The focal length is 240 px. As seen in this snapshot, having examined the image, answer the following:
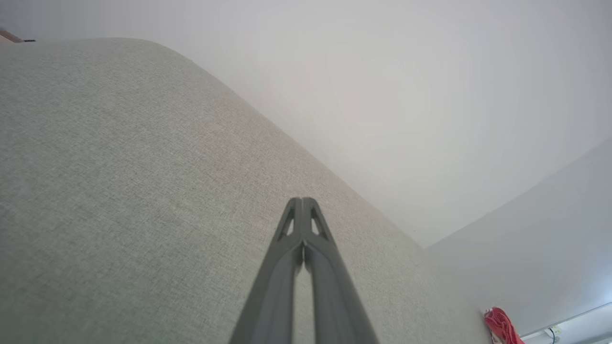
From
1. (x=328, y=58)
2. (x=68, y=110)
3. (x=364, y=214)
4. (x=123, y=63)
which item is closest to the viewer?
(x=68, y=110)

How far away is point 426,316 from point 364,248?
0.421ft

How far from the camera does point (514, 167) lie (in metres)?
0.630

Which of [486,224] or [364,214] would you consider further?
[486,224]

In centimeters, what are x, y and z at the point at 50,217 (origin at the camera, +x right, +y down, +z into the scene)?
(-16.8, 3.4, 14.8)

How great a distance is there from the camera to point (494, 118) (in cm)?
56.8

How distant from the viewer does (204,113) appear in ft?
1.076

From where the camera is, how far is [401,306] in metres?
0.306

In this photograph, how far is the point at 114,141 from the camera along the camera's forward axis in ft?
0.692

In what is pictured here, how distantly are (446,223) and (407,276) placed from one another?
509mm

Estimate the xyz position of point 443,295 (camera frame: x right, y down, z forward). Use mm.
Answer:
(242, 225, 402)

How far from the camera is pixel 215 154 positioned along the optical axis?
282mm

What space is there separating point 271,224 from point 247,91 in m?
0.450

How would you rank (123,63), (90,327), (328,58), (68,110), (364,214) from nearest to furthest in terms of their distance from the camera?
1. (90,327)
2. (68,110)
3. (123,63)
4. (364,214)
5. (328,58)

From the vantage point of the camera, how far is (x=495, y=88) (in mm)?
530

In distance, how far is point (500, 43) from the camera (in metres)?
0.476

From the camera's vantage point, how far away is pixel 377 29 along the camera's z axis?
0.504 m

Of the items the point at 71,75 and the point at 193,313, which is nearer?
the point at 193,313

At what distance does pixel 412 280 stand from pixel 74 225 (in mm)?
409

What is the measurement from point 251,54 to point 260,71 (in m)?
0.043

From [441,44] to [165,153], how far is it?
567 mm

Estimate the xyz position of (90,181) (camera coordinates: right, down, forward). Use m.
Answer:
(-0.165, 0.012, 0.176)
